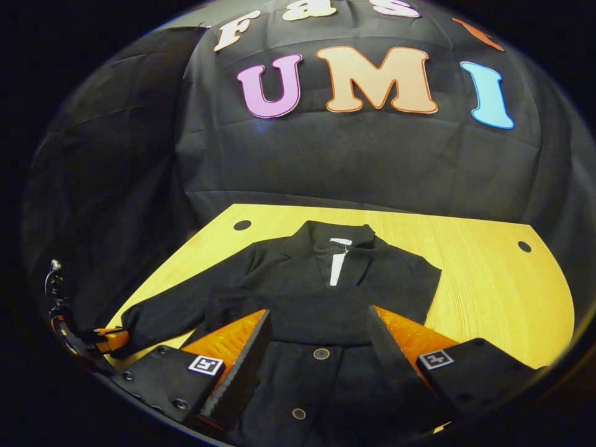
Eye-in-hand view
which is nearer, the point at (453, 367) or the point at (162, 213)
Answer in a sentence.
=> Between the point at (453, 367) and the point at (162, 213), the one closer to the camera is the point at (453, 367).
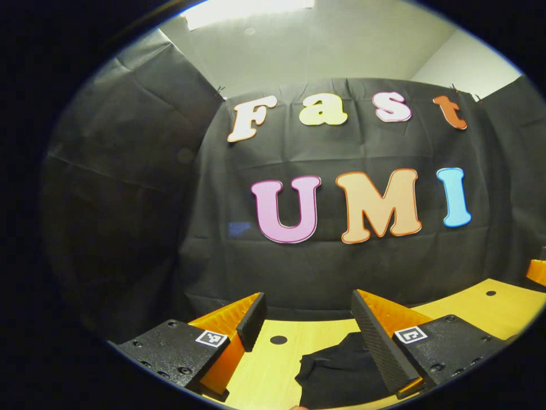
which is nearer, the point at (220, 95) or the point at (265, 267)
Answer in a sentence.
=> Between the point at (220, 95) and the point at (265, 267), the one closer to the camera is the point at (265, 267).
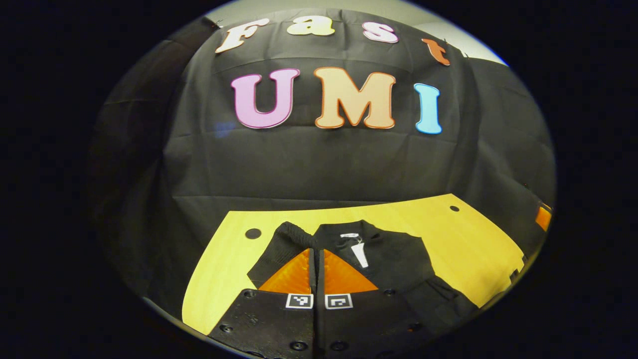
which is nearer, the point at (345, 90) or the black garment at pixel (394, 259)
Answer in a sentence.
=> Between the point at (345, 90) and the black garment at pixel (394, 259), the one closer to the camera is the black garment at pixel (394, 259).
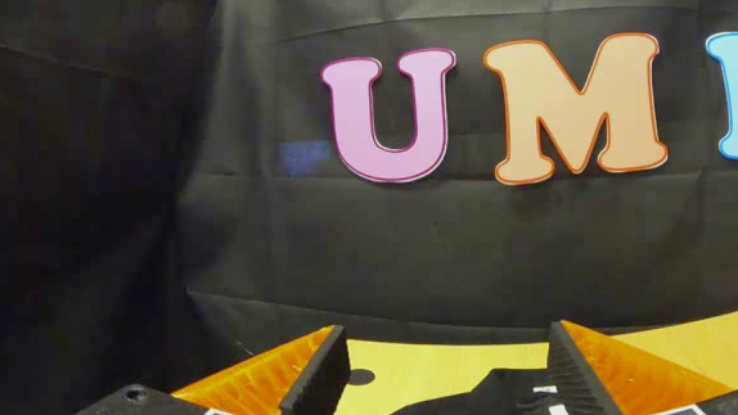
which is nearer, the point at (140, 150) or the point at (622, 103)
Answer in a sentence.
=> Between the point at (140, 150) and the point at (622, 103), the one closer to the camera is the point at (622, 103).
